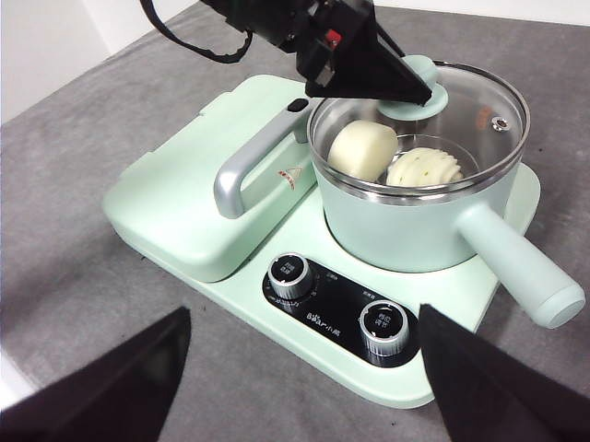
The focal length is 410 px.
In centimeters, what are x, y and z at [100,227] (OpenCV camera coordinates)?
(-24.6, 1.0, 50.9)

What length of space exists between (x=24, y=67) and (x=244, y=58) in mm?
871

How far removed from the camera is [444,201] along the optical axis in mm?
267

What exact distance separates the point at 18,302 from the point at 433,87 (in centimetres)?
47.0

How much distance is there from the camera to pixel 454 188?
0.263 meters

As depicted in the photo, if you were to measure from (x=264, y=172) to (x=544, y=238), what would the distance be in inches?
10.51

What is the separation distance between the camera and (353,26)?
25.6 centimetres

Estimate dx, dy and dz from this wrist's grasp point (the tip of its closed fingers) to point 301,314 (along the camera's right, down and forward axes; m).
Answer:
(-0.001, 0.043, 0.195)

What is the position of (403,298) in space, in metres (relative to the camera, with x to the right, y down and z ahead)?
(0.076, 0.060, 0.315)

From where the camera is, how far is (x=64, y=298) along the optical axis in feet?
1.465

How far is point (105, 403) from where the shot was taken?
0.079 m

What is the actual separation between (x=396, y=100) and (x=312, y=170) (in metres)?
0.117

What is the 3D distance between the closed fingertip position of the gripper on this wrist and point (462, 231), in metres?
0.189

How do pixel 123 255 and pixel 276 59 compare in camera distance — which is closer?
pixel 123 255

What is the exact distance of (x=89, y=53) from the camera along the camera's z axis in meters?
1.388

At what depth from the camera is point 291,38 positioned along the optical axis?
27.9cm

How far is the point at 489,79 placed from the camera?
321mm

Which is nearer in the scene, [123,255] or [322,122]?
[322,122]

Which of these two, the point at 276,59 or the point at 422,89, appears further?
the point at 276,59

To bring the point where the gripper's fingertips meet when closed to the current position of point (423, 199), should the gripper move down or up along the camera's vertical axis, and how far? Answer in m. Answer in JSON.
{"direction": "up", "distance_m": 0.043}

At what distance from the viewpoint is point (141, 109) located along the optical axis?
0.681 m

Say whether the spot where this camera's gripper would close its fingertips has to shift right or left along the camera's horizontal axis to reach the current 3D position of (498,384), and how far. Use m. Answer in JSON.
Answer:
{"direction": "right", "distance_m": 0.036}

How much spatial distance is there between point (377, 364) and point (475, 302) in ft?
0.281

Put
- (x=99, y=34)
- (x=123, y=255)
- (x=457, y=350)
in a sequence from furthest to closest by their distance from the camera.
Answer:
(x=99, y=34) > (x=123, y=255) > (x=457, y=350)

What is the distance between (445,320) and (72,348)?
0.406 meters

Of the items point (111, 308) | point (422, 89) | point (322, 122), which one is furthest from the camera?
point (111, 308)

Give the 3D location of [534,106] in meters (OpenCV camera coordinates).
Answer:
(0.284, -0.139, 0.512)
